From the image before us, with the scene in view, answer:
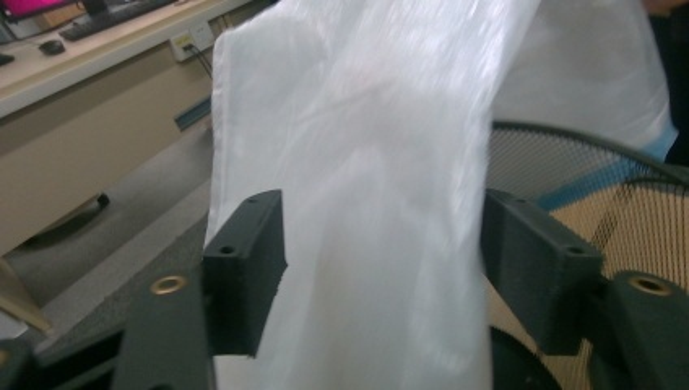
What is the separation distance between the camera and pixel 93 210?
5.526ft

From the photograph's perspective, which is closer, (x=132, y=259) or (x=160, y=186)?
(x=132, y=259)

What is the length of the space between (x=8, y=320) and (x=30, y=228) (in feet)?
0.990

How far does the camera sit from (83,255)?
4.828 ft

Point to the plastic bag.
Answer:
[366, 163]

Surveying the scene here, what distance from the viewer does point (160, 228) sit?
1520mm

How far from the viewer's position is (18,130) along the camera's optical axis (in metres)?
1.015

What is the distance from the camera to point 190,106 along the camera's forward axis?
141.8 cm

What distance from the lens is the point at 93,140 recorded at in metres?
1.180

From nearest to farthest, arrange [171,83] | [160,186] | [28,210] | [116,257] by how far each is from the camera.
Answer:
1. [28,210]
2. [171,83]
3. [116,257]
4. [160,186]

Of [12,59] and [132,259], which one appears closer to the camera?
[12,59]

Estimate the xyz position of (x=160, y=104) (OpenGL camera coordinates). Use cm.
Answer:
(-69.6, 33.8, -131.5)

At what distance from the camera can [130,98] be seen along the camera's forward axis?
1226 mm

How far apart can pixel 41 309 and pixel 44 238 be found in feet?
1.451

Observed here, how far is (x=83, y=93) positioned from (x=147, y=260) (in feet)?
2.128

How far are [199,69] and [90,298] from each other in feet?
3.148

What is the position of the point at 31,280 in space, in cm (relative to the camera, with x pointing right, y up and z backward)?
(-127.2, -34.5, -141.8)

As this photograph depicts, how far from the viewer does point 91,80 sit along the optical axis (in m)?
1.114
